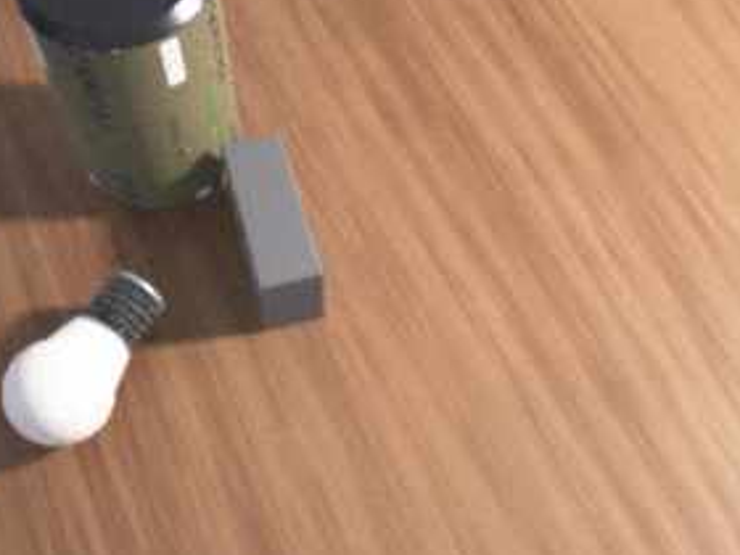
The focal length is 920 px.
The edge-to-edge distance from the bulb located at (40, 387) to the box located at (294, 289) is 0.038 metres.
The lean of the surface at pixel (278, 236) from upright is 90 deg.
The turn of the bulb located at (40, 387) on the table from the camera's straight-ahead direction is 27 deg.
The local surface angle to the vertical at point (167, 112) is 0 deg.
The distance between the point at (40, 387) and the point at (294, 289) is 0.103 metres.
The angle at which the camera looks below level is 61 deg.
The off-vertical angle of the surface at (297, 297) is 0 deg.
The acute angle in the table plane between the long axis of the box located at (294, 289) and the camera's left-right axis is 74 deg.
